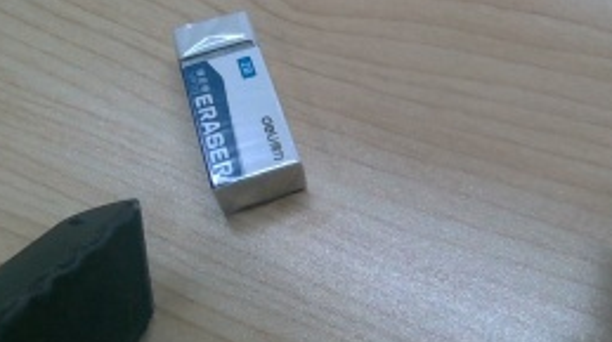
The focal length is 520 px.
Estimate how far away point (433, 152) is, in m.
0.112
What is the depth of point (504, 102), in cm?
11.8
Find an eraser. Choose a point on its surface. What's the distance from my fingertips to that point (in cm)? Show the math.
Where the fingertips would meet: at (394, 218), depth: about 11.2 cm
Eraser: at (242, 126), depth: about 10.2 cm
Forward = object depth - fingertip depth = 10.2 - 11.2 = -1.0 cm
Right of the fingertips: about -3.1 cm
Down from the fingertips: about -1.9 cm
Total distance = sqrt(forward^2 + right^2 + down^2) = sqrt((-1.0)^2 + (-3.1)^2 + (-1.9)^2) = 3.8 cm
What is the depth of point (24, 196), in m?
0.108
